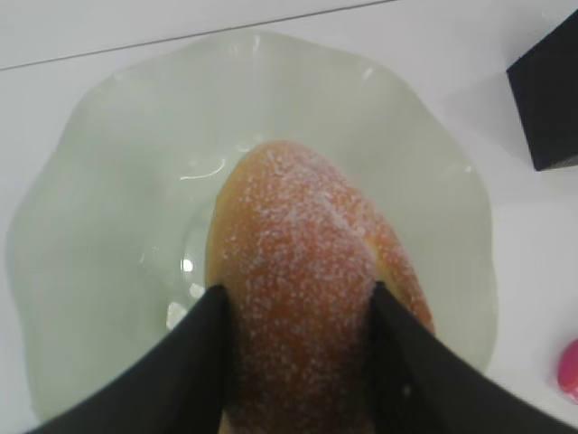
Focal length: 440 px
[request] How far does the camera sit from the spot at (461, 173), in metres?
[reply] ~0.211 m
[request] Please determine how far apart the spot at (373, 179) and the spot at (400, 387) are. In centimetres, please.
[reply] ~16.2 cm
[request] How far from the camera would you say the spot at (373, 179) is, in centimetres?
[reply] ~23.9 cm
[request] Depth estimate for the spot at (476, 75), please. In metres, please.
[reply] ~0.284 m
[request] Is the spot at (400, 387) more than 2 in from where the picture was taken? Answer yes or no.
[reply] yes
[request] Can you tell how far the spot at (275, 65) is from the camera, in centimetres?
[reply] ~21.3 cm
